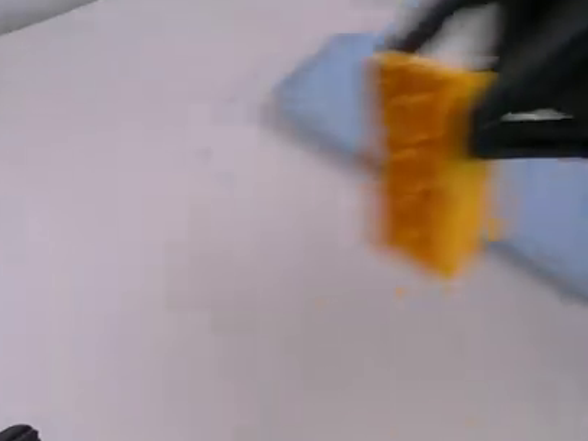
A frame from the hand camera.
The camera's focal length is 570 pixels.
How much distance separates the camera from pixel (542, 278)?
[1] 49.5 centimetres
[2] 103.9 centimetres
[1]
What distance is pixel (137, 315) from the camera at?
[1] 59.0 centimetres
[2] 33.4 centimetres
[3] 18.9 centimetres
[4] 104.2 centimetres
[2]
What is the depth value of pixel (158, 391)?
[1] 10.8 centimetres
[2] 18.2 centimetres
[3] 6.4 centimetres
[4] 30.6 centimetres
[4]
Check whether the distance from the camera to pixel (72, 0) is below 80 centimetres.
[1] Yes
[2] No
[1]
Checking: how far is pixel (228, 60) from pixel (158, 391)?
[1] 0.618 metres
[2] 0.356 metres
[2]
